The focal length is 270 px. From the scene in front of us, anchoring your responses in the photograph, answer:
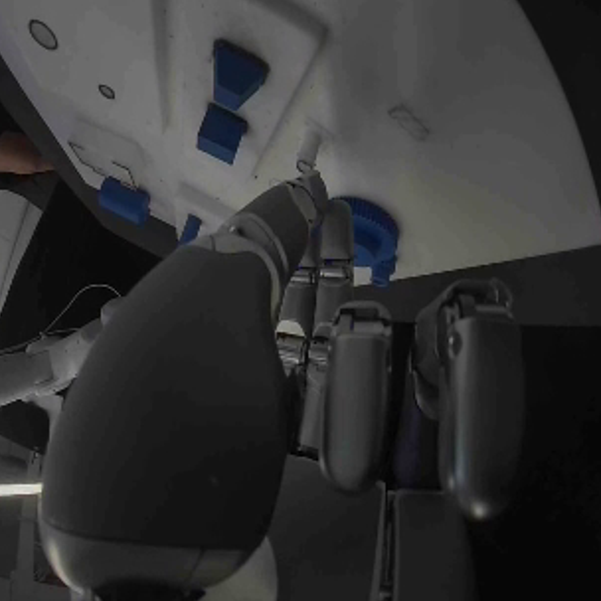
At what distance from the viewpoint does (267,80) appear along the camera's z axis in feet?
0.31

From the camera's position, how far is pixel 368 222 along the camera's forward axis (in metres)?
0.16

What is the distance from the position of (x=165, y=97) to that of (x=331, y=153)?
96 millimetres

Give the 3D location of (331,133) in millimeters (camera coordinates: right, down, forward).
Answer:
(17, -65, 122)

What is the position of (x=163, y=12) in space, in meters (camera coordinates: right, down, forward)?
(-0.051, -0.097, 0.075)

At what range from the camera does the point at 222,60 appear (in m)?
0.08

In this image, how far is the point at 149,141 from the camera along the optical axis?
0.17 metres

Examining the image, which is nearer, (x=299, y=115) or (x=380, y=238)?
(x=299, y=115)

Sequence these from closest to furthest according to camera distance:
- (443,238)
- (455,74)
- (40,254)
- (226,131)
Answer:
(455,74), (226,131), (443,238), (40,254)

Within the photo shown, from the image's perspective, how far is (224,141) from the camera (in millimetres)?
115

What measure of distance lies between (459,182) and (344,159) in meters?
0.06

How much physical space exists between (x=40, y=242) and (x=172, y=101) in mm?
1605

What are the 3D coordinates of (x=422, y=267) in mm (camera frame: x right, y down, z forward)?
(94, -19, 197)

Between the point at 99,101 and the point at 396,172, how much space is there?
0.604 feet

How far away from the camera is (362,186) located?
0.15m

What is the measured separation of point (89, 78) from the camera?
10.0cm

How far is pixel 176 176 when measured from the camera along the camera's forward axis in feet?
0.68

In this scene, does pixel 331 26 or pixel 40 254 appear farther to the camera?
pixel 40 254

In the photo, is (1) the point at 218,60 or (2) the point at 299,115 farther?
(2) the point at 299,115

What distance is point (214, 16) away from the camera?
7.1 cm

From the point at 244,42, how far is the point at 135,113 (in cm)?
9.6

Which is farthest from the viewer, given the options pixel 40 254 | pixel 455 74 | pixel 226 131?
pixel 40 254

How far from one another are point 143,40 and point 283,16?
0.07 m
